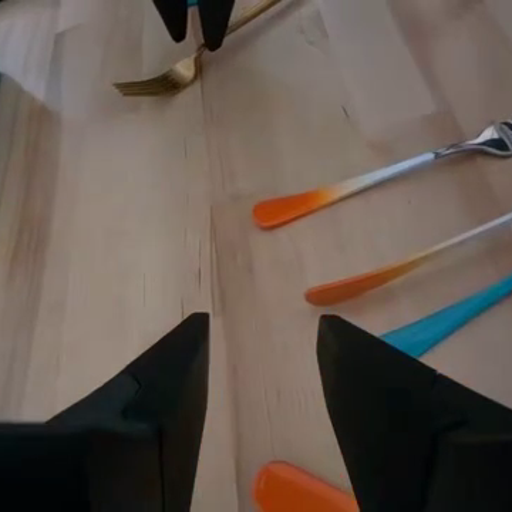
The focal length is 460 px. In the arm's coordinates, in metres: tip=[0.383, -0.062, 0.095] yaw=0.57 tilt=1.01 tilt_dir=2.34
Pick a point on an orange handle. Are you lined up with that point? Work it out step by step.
Orange handle: at (305, 488)
Spot straight below the gripper: (331, 445)
Gap right in the image ~ -0.012 m
Gap up in the image ~ -0.016 m
Image right, in the arm's axes = (cos(yaw), sin(yaw)) = (cos(0.57), sin(0.57)) = (0.842, 0.540)
Image up, in the arm's axes = (-sin(yaw), cos(yaw)) = (-0.540, 0.842)
Move = gap right * image right + gap up * image up = -0.012 * (0.842, 0.540) + (-0.016) * (-0.540, 0.842) = (-0.001, -0.020) m
Goal = tip + move = (0.383, -0.062) + (-0.001, -0.020) = (0.382, -0.082) m
Distance to move = sqrt((-0.001)**2 + (-0.020)**2) = 0.02002 m
Lined up (within 0.02 m)? 0.02002 >= 0.02, so no
